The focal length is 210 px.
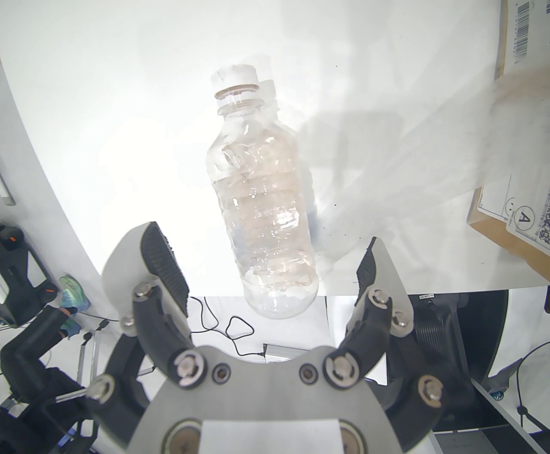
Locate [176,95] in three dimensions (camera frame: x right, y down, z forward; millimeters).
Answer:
(-77, -114, 169)

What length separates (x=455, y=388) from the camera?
54.1cm

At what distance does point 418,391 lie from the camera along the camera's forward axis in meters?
0.062

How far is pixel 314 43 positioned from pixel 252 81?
1.98 inches

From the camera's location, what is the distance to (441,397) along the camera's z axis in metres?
0.060

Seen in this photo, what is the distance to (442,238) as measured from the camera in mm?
177

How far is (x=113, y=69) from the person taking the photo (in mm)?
168

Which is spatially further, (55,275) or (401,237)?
(55,275)

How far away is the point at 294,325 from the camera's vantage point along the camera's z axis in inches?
42.04

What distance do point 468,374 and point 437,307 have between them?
0.723 feet

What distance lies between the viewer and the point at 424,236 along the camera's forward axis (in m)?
0.180

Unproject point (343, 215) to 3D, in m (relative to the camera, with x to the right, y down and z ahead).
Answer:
(0.070, -0.013, 0.186)

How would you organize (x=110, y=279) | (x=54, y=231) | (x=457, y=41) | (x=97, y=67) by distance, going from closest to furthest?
1. (x=110, y=279)
2. (x=457, y=41)
3. (x=97, y=67)
4. (x=54, y=231)

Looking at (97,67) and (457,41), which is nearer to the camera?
(457,41)

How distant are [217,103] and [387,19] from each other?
0.430 feet

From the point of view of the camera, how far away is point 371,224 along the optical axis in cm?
18.5

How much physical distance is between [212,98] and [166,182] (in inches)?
3.66
